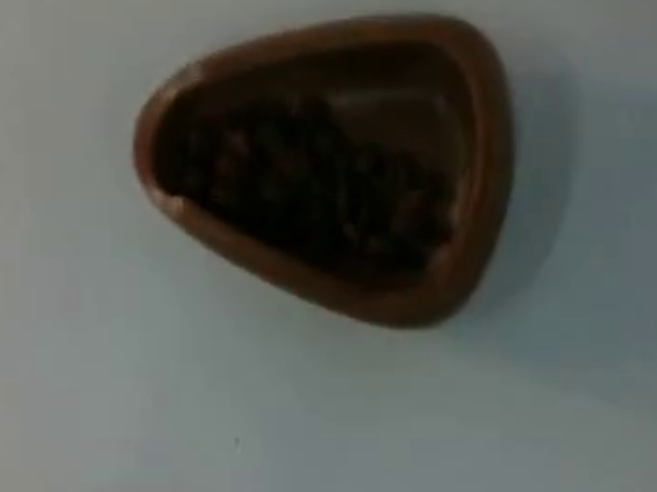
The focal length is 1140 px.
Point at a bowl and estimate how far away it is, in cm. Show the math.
Position in the image: (410, 85)
Opposite edges: (137, 171), (510, 171)
Size in pixels = 510 - 137 = 373 px
Actual size ~ 9.4 cm
Depth = focal length * actual size / size in pixels = 1140 * 9.4 / 373 = 28.7 cm
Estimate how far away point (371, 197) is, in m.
0.29
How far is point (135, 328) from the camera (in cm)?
31.0
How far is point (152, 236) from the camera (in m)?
0.31
